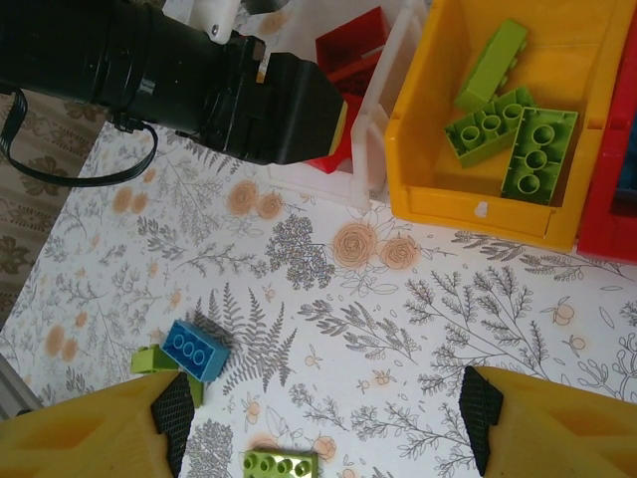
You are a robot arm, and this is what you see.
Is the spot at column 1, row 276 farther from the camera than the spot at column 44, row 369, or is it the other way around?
spot at column 1, row 276
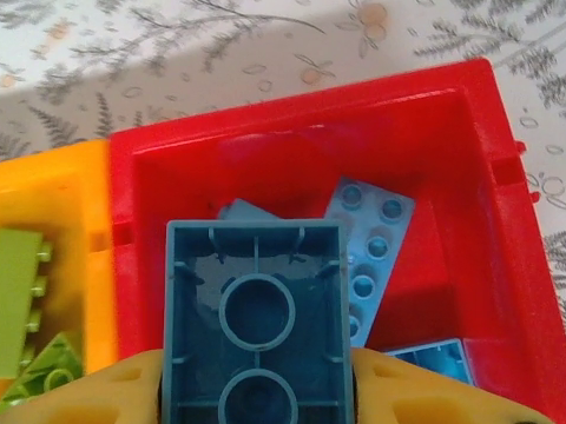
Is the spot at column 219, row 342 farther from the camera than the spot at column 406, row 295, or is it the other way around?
spot at column 406, row 295
